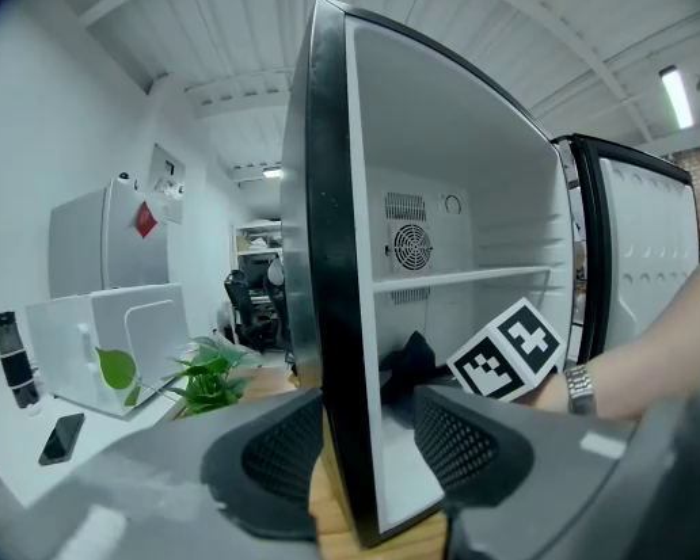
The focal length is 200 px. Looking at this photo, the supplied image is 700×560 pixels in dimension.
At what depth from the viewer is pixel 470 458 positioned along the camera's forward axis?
2.29 inches

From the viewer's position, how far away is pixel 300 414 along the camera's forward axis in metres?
0.089

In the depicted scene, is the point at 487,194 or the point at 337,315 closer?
the point at 337,315

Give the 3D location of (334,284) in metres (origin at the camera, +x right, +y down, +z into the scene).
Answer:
(-0.007, 0.002, 0.091)

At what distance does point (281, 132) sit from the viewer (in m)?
2.431

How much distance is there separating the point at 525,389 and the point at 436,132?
30.4 centimetres

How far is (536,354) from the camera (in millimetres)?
123

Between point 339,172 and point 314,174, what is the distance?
0.012m

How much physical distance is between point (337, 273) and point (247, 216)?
4.416m

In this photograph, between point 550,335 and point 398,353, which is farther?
point 398,353

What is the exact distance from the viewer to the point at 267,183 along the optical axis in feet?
11.883

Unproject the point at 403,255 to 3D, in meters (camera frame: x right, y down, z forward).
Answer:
(0.091, -0.042, 0.338)

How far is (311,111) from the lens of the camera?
0.275ft

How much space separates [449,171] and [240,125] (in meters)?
3.000

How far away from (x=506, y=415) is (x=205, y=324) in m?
2.855

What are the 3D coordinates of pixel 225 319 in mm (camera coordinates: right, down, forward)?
(-1838, 569, 2784)

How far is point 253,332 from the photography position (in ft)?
8.119

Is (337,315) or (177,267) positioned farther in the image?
(177,267)

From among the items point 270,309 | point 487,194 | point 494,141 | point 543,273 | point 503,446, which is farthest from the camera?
point 270,309

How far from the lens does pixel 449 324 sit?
1.300ft

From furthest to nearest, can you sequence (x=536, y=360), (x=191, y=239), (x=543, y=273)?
(x=191, y=239)
(x=543, y=273)
(x=536, y=360)

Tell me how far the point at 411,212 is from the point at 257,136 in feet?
10.381

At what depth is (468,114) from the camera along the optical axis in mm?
179
